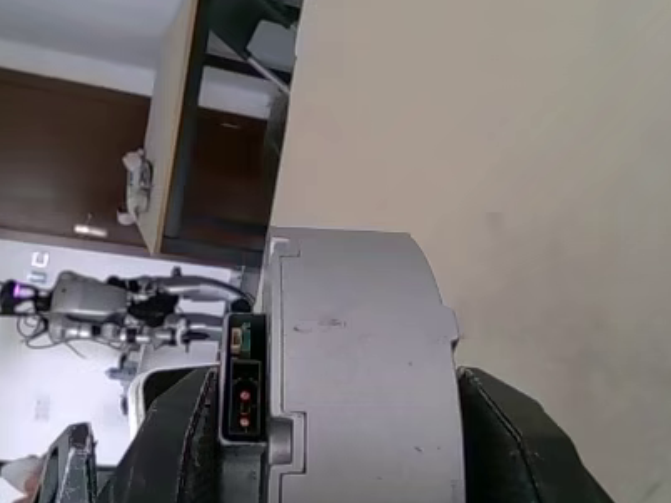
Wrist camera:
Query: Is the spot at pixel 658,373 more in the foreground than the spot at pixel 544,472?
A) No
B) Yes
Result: A) No
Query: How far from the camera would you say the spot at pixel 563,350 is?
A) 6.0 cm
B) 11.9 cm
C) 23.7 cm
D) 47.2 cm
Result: C) 23.7 cm
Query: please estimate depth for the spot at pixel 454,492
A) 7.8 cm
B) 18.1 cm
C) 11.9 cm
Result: A) 7.8 cm
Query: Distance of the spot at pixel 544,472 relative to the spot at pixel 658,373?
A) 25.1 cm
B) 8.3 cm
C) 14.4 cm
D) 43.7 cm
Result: C) 14.4 cm
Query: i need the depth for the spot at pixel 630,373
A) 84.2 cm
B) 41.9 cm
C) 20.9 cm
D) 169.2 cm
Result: C) 20.9 cm
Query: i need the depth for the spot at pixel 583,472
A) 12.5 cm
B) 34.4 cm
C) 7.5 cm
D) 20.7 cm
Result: C) 7.5 cm
